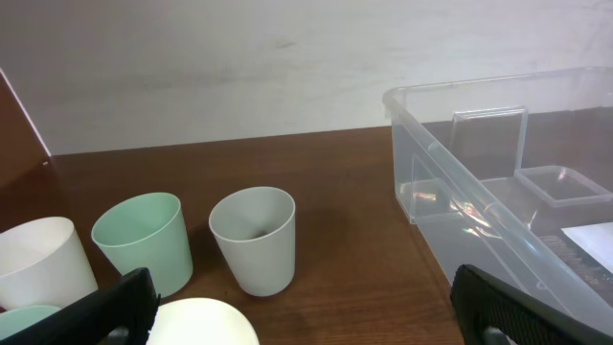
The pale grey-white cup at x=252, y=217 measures 2.6 in across.
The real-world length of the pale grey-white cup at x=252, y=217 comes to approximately 4.0 in.
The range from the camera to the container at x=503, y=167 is 16.3 in.
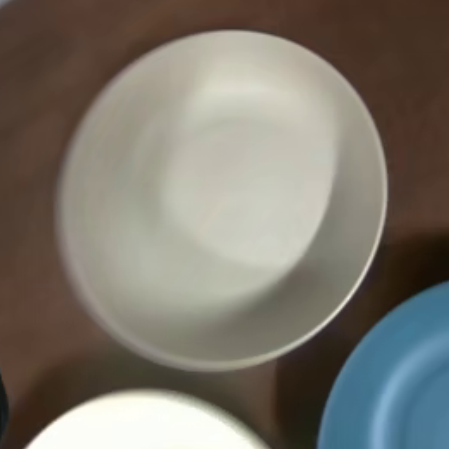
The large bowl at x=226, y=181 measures 7.9 in across.
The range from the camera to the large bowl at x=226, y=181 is 15.2 in.
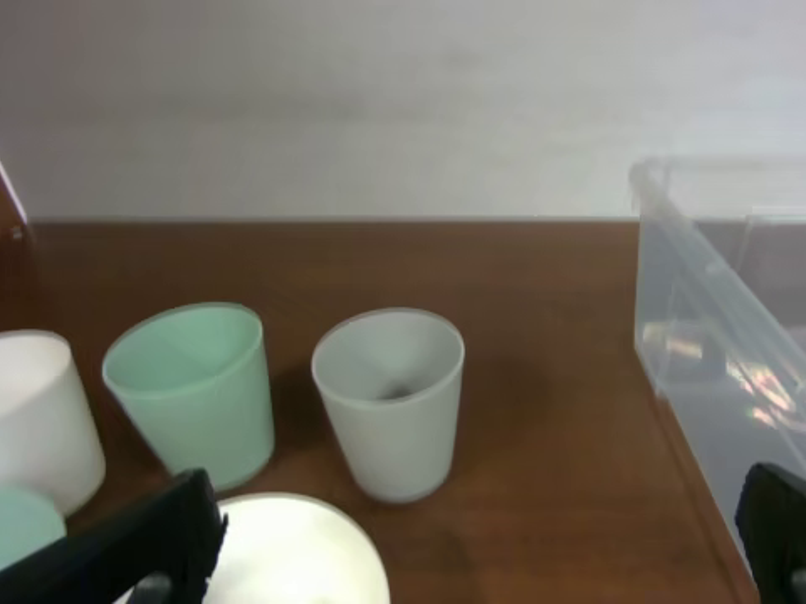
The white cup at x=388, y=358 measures 2.6 in across.
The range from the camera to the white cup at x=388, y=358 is 12.5 in.
